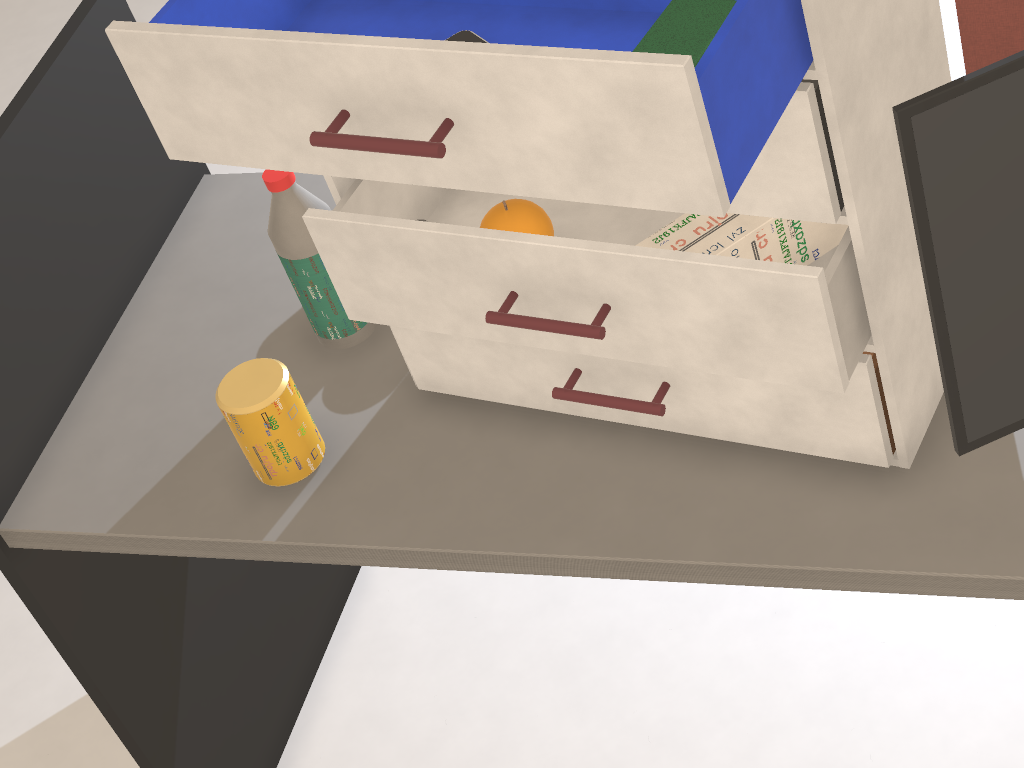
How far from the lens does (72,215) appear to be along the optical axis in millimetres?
2079

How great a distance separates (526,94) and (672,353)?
0.372 metres

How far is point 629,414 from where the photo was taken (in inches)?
70.70

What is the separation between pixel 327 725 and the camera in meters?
2.519

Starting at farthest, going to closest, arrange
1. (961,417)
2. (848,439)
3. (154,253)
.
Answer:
1. (154,253)
2. (848,439)
3. (961,417)

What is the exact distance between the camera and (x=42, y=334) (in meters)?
2.033

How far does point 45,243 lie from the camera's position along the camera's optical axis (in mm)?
2036

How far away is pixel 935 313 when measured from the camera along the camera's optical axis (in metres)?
1.481

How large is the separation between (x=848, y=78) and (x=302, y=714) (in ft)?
4.544

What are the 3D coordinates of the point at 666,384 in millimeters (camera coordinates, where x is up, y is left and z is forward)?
(0, -137, 1734)

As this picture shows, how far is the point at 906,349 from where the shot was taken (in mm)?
1638

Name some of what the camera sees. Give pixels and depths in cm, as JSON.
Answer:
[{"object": "can", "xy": [270, 421], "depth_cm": 183.3}]

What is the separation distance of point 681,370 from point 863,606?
81.0 cm

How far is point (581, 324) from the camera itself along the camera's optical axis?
63.18 inches

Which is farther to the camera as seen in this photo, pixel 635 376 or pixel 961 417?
pixel 635 376

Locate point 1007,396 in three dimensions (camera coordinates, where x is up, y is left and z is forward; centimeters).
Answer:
(-1.0, -39.6, 156.0)

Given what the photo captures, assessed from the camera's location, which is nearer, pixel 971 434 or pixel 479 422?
pixel 971 434

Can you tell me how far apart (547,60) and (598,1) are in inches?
10.49
